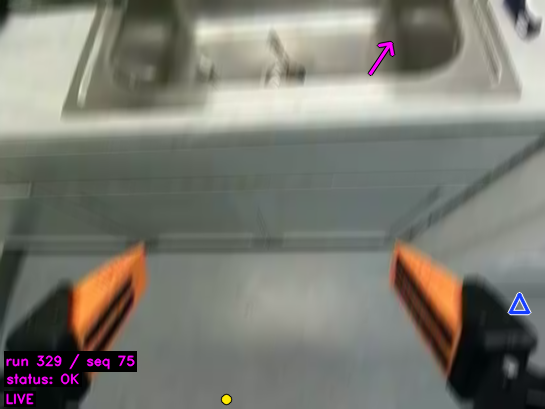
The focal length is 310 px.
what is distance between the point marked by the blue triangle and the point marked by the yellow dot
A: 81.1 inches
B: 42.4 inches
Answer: B
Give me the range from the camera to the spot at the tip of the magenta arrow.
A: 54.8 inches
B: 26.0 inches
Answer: B
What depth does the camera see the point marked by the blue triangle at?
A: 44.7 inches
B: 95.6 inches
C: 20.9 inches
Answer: A
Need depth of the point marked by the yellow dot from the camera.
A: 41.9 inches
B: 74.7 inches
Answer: A
